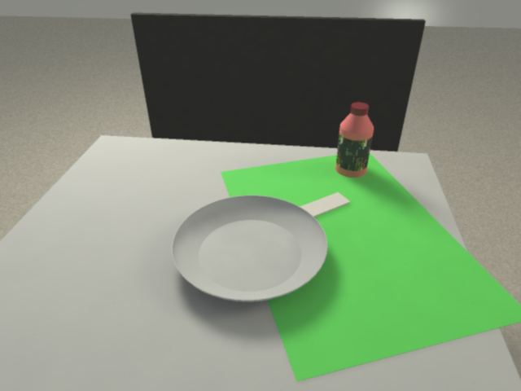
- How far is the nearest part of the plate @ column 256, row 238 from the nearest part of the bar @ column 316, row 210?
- 2 centimetres
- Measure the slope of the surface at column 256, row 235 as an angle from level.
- 0°
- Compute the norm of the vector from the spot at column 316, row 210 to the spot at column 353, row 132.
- 16 centimetres
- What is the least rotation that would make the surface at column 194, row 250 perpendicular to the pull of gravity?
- 23°
